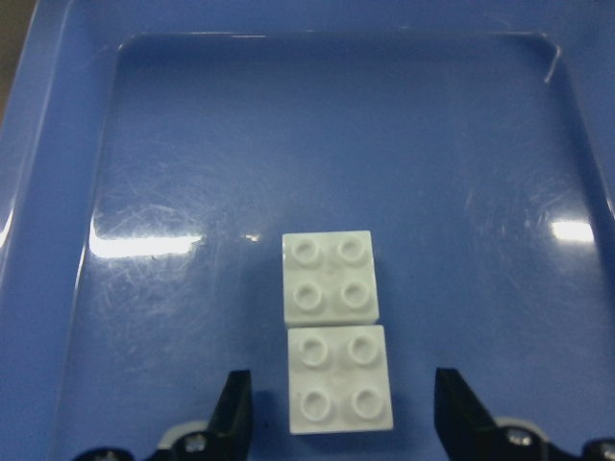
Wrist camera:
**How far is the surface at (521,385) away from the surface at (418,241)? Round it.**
The distance is about 6 centimeters.

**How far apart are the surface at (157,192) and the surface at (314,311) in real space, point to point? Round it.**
Roughly 9 centimeters.

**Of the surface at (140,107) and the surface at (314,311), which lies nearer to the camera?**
That's the surface at (314,311).

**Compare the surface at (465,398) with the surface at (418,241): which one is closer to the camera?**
The closer one is the surface at (465,398).

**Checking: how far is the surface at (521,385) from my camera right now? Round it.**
16 centimeters from the camera.

